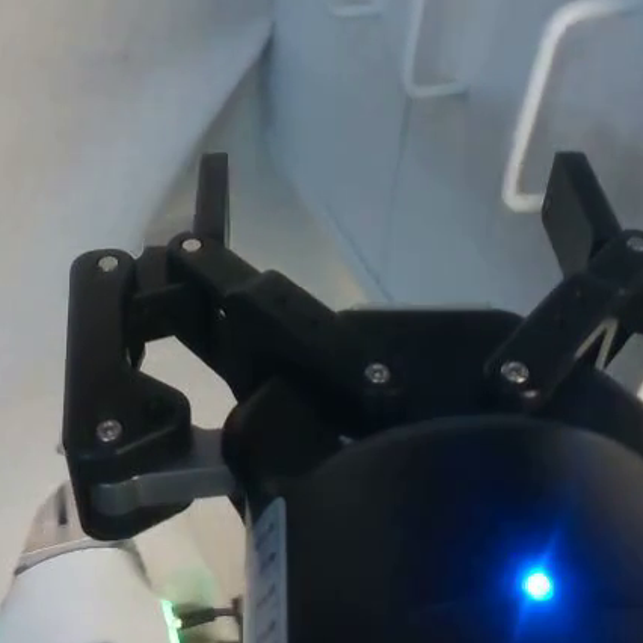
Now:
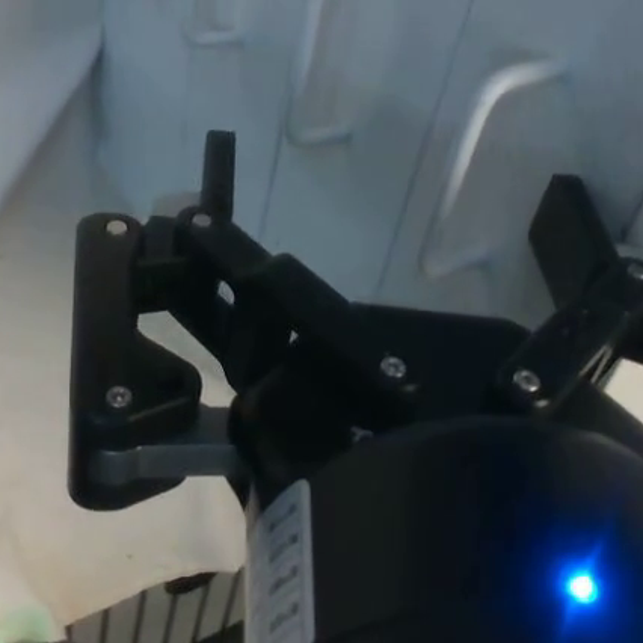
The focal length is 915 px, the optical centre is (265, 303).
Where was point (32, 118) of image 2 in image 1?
[205, 101]
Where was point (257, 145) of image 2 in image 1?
[389, 112]
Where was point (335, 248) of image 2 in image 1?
[452, 203]
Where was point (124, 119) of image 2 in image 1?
[287, 102]
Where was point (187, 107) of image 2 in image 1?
[336, 84]
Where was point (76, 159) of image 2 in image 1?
[245, 142]
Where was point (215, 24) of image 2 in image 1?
[357, 1]
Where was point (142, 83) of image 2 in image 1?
[301, 66]
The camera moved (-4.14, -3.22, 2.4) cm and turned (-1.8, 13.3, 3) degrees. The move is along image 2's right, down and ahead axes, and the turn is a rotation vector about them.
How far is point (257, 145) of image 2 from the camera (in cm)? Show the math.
In image 1: (389, 112)
Lens distortion: small
Without the rotation = (389, 112) rotated by (1.8, -13.3, -3) degrees = (165, 82)
Parallax in x = 165 − 257 = -92 px
Pixels from centre = 165 − 265 = -100 px
Depth = (focal length × move right − pixels from centre × move ahead) / parallax = (915 × (-4.14) − (-100) × 2.4) / (-92) = (-3788.1 − (-240)) / (-92) = -3548.1 / (-92) = 38.6 cm
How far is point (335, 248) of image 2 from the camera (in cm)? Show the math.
In image 1: (452, 203)
Lens distortion: small
Without the rotation = (452, 203) rotated by (1.8, -13.3, -3) degrees = (231, 172)
Parallax in x = 231 − 335 = -104 px
Pixels from centre = 231 − 265 = -34 px
Depth = (focal length × move right − pixels from centre × move ahead) / parallax = (915 × (-4.14) − (-34) × 2.4) / (-104) = (-3788.1 − (-81.6)) / (-104) = -3706.5 / (-104) = 35.6 cm
